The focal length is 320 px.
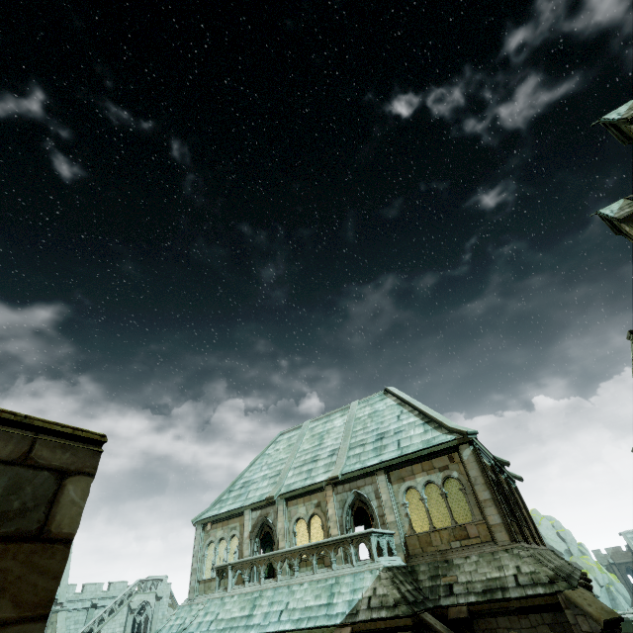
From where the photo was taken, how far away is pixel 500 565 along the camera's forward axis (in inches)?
457

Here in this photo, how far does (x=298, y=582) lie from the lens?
529 inches

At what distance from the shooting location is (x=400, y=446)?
16750 mm

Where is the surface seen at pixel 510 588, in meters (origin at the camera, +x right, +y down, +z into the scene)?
(6.59, 9.24, 10.73)

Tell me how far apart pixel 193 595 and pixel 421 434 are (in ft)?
54.3

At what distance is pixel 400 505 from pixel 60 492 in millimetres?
15937

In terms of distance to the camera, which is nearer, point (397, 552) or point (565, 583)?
point (565, 583)

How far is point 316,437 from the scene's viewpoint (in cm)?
2241

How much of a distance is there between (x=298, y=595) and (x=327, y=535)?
3.55 meters

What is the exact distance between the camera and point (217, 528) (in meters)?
20.3

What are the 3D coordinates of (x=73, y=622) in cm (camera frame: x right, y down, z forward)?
(-2601, 3279, 3391)

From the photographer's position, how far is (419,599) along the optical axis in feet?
37.2

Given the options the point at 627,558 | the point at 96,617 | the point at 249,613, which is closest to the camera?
the point at 249,613

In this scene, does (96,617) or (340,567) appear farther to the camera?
(96,617)

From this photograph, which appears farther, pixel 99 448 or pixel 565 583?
pixel 565 583

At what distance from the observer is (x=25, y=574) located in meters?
1.96

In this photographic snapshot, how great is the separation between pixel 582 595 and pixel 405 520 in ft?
21.1

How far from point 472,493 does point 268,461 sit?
14.6 m

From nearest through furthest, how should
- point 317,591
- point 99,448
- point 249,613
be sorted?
point 99,448, point 317,591, point 249,613

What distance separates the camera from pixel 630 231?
17188 mm

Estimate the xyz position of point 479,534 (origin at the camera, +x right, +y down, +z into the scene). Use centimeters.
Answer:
(659, 884, 1283)

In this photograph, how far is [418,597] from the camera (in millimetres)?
11469

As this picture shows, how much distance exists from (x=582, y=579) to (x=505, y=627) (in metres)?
9.45
